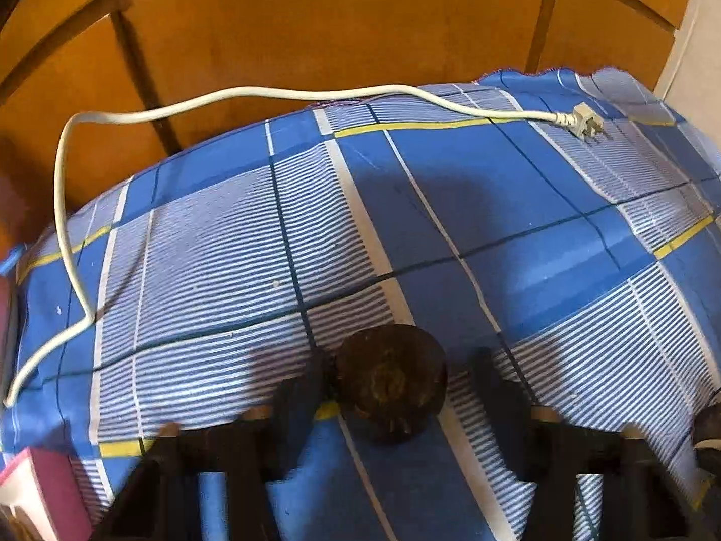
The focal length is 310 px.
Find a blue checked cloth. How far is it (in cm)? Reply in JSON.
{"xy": [503, 232], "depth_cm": 16.1}
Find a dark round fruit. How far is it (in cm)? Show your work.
Location: (392, 382)
Endpoints: (337, 390), (447, 374)
Apparent size = √((447 - 337)² + (390 - 374)²) = 111 px
Physical size ≈ 3.9 cm
Depth = focal length × physical size / apparent size = 310 × 3.9 / 111 = 10.9 cm
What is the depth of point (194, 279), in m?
0.135
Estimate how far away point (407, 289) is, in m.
0.139
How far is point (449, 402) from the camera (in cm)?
11.6
